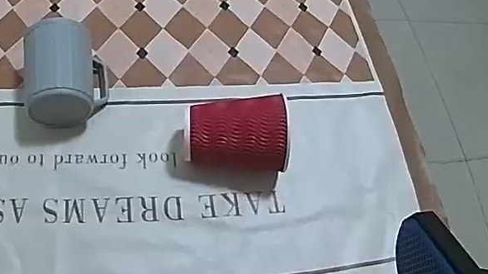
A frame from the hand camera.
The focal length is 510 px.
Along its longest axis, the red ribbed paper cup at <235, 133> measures 105 mm.
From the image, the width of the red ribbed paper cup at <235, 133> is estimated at 73 mm.
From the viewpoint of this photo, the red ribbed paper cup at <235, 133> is 508 mm away.
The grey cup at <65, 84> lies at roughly 514 mm from the camera.
